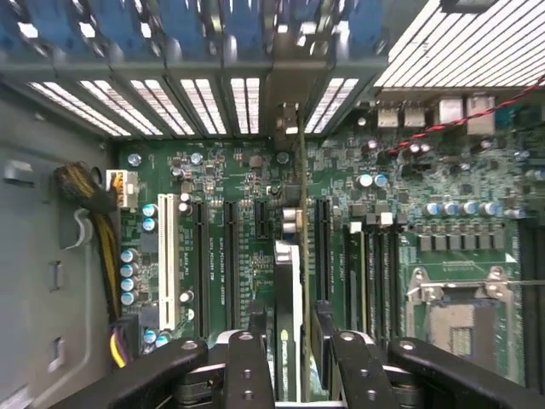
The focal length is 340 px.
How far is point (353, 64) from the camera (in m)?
0.123
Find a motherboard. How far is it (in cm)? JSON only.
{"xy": [411, 249], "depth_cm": 23.1}
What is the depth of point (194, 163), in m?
0.227
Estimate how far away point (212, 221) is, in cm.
22.7
